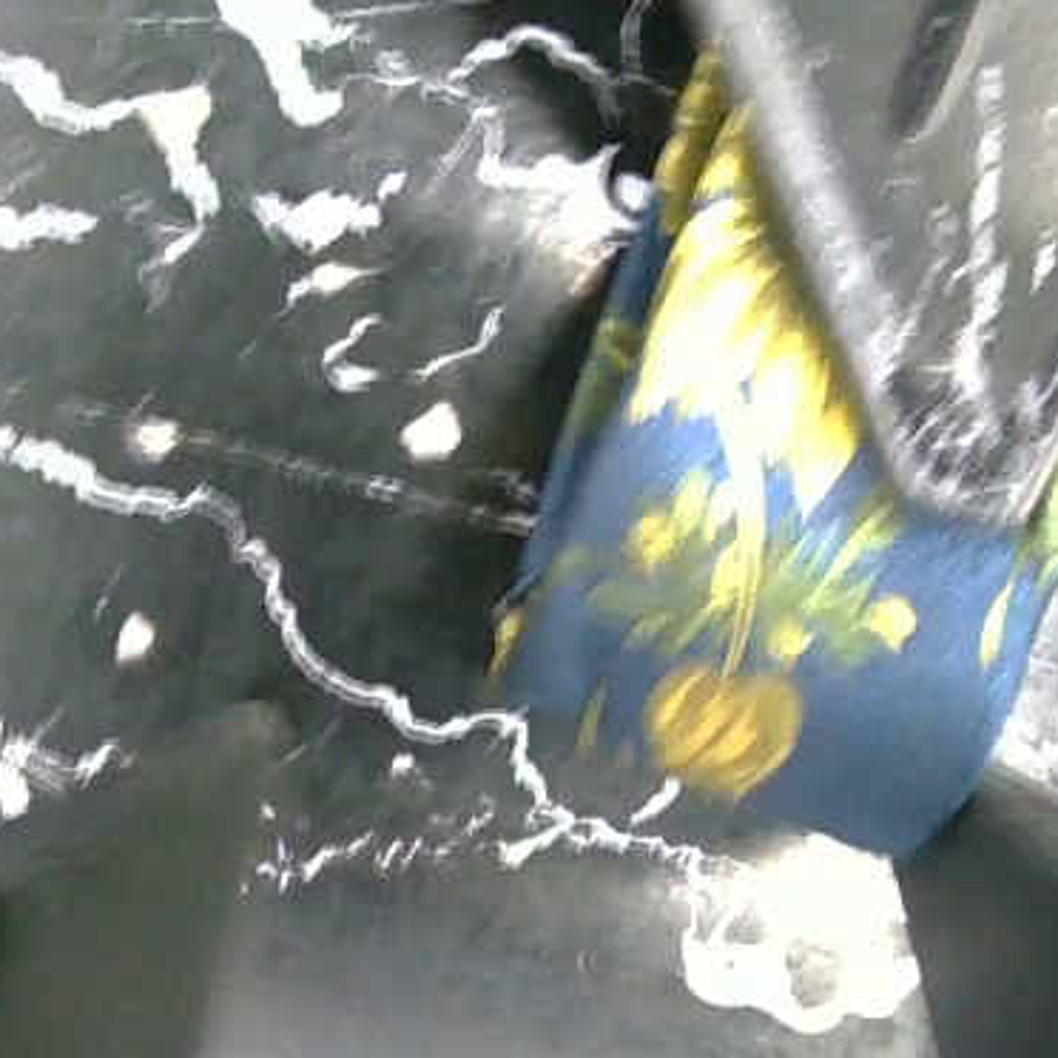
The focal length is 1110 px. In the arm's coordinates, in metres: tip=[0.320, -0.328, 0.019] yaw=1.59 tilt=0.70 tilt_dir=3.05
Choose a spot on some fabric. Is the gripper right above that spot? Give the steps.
Fabric: at (749, 627)
Where the gripper would land: (559, 723)
Gap right in the image ≈ 0.013 m
Gap up in the image ≈ 0.024 m
Image right, in the arm's axes = (cos(yaw), sin(yaw)) = (cos(1.59), sin(1.59)) = (-0.019, 1.000)
Image up, in the arm's axes = (-sin(yaw), cos(yaw)) = (-1.000, -0.019)
Move = gap right × image right + gap up × image up = 0.013 × (-0.019, 1.000) + 0.024 × (-1.000, -0.019) = (-0.024, 0.013) m
Target = tip + move = (0.320, -0.328) + (-0.024, 0.013) = (0.296, -0.315) m
Length of the move = √((-0.024)² + 0.013²) = 0.027 m
Lined up (within 0.02 m)? 0.027 ≥ 0.02, so no
